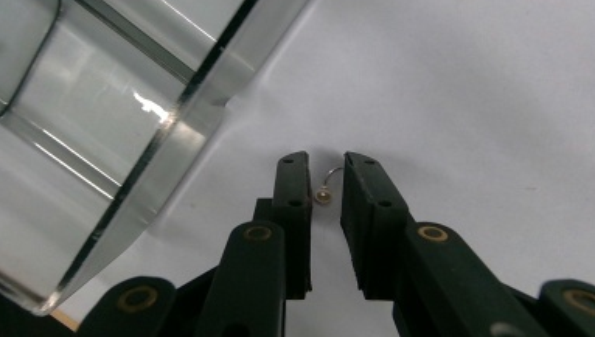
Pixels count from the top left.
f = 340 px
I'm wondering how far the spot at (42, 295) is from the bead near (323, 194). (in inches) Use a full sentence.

A straight line from the bead near (323, 194) to the spot at (42, 295) would be 4.5 in long.

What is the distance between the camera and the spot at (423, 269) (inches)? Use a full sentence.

Along the camera's viewing axis, the spot at (423, 269) is 2.4 in out.

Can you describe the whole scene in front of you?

I'm looking at a plain white surface, with the two black jaws of my gripper reaching in from the bottom. Between their tips is a tiny round, gold-coloured piece with a thin curved wire, which looks like an earring. A clear, see-through container with divided sections fills the left side of the view.

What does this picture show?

My dark gripper jaws are on either side of a small bead-like piece with a thin curved wire on a white surface, with a clear plastic container at the upper left.

